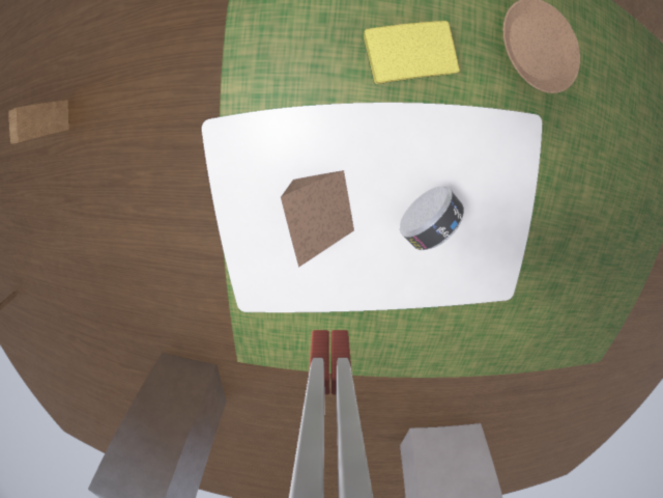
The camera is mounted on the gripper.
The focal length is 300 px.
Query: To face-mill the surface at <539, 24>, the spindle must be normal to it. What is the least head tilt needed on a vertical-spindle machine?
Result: 0°.
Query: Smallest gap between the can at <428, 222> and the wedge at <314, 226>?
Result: 67 mm.
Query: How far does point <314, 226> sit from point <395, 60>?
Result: 221 mm.
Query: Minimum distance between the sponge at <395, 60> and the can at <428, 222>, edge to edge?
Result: 139 mm.
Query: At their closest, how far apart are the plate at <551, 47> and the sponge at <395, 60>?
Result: 82 mm.
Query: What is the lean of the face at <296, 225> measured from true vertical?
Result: 39°.
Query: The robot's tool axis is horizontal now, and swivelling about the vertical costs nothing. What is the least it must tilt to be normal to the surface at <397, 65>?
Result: 90°.
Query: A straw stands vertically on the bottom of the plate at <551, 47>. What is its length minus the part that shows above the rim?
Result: 16 mm.
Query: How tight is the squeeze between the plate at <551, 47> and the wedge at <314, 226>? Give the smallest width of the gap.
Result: 276 mm.
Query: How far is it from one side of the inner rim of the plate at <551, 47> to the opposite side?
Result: 136 mm.
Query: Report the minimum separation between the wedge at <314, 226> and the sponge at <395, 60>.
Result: 120 mm.
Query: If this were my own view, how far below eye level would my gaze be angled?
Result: 64°.
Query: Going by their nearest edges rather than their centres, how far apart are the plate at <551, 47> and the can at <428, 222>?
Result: 192 mm.
